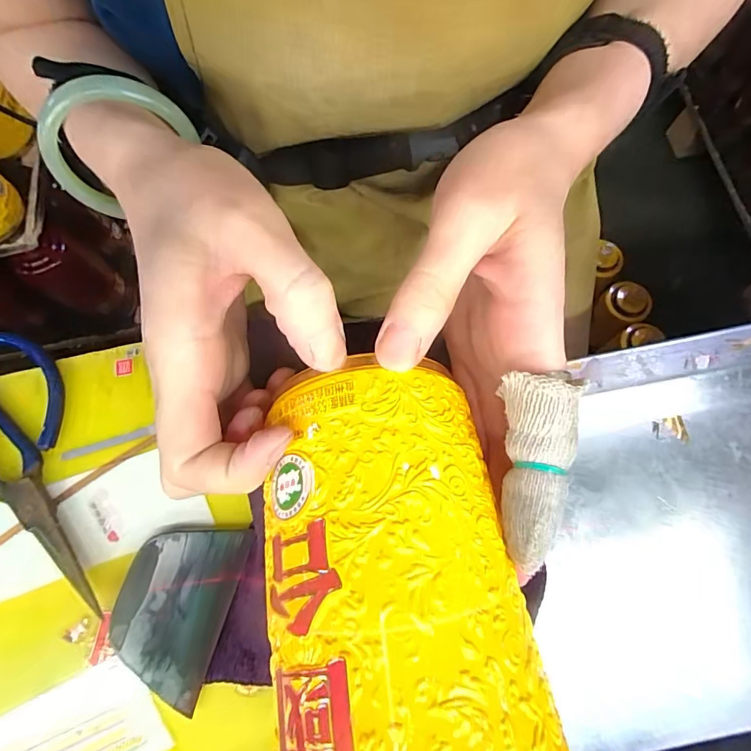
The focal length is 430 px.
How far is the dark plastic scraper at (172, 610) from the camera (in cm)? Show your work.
Opposite edges: (250, 528), (184, 716)
Actual size ~ 10.4 cm
Size in pixels = sqrt((250 - 184)**2 + (716 - 528)**2) = 199 px
Depth = focal length * actual size / size in pixels = 430 * 10.4 / 199 = 22.5 cm
